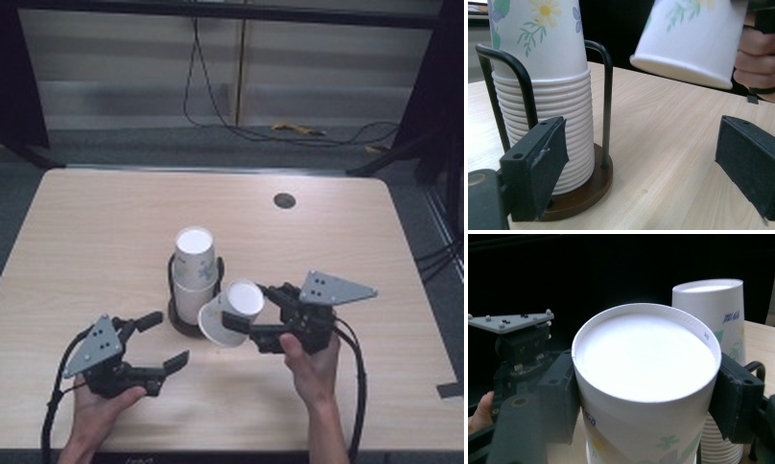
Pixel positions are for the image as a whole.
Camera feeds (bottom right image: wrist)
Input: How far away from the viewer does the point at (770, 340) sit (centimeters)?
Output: about 43.4 centimeters
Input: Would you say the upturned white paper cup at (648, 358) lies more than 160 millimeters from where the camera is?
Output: nope
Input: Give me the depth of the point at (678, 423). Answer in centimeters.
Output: about 6.8 centimeters
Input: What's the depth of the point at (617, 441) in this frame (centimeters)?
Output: about 7.2 centimeters
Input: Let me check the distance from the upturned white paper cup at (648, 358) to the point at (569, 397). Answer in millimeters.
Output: about 32 millimeters
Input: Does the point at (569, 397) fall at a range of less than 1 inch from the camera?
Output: nope
